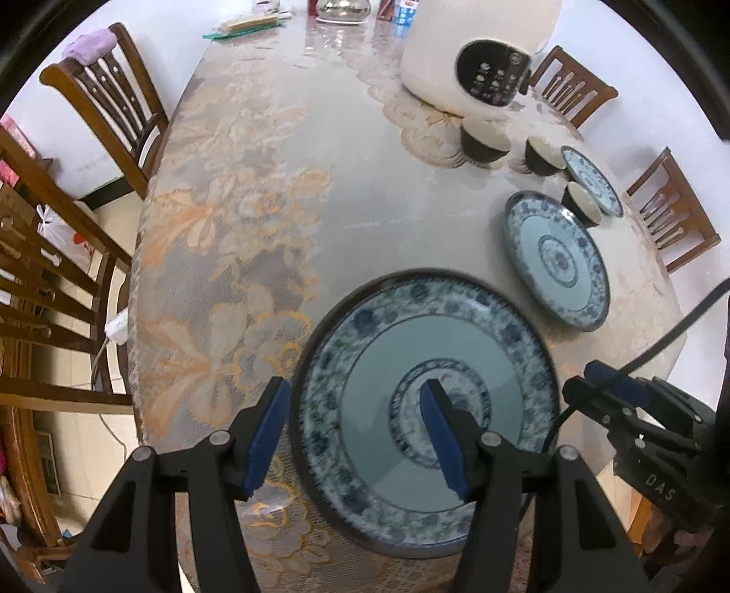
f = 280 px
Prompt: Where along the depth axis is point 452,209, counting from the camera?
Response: Around 21.5 centimetres.

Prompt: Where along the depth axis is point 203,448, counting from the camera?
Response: Around 6.6 centimetres.

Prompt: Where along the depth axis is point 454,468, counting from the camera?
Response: Around 6.9 centimetres.

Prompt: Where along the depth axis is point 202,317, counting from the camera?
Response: Around 16.1 centimetres.

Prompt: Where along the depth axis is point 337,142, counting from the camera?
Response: Around 23.0 centimetres.

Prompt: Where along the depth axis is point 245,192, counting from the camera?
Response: Around 19.8 centimetres.

